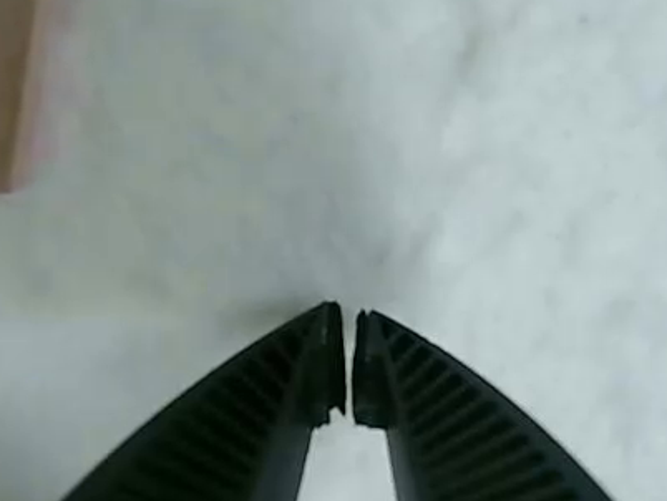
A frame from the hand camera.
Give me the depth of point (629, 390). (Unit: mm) Roughly 129 millimetres from the viewpoint.
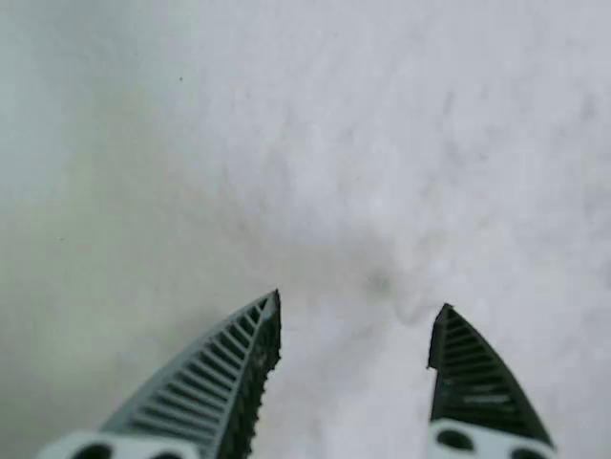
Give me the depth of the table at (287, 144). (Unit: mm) Roughly 144 millimetres from the viewpoint.
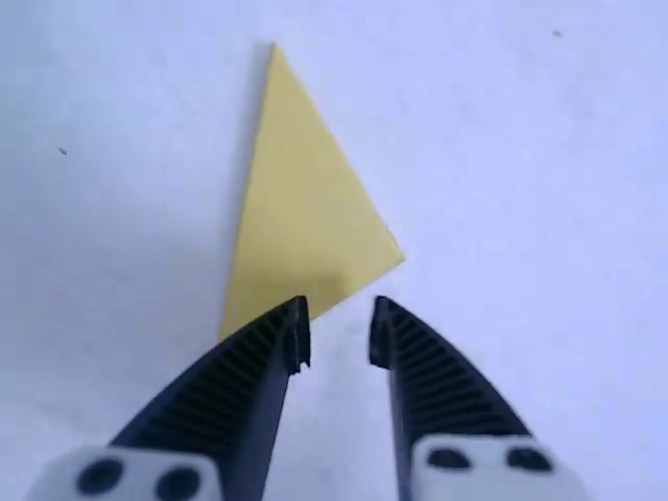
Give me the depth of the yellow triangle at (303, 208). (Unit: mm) Roughly 151 millimetres from the viewpoint.
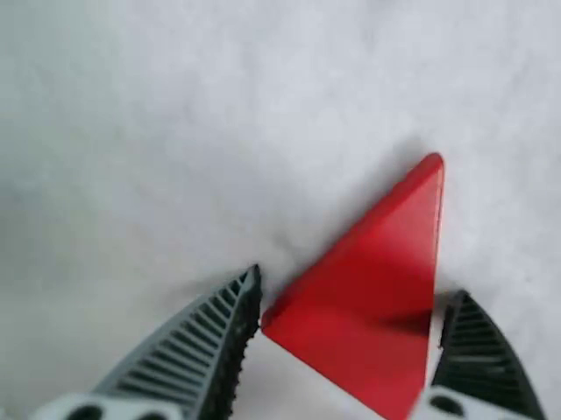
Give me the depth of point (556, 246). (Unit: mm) Roughly 110 millimetres from the viewpoint.
